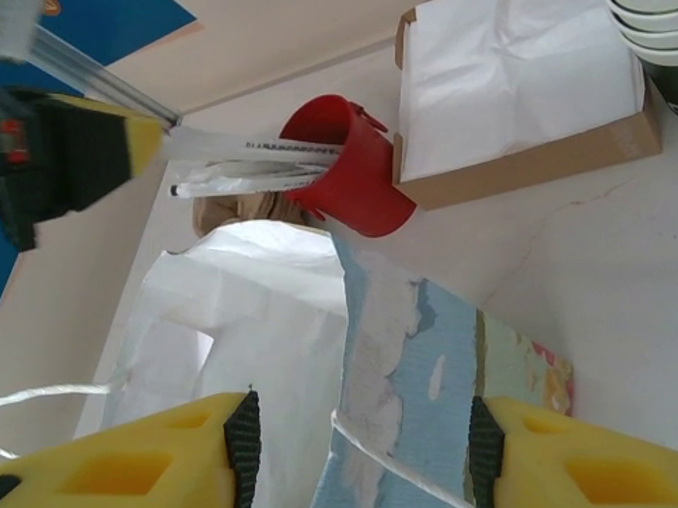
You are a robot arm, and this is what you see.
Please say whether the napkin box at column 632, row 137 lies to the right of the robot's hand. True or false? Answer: true
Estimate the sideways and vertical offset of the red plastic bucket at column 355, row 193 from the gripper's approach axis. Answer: 1 cm to the left, then 12 cm down
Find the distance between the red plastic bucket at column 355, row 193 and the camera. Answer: 48 cm
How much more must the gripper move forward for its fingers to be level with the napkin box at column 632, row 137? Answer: 31 cm
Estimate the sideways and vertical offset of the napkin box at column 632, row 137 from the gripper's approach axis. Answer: 19 cm to the right, then 5 cm down
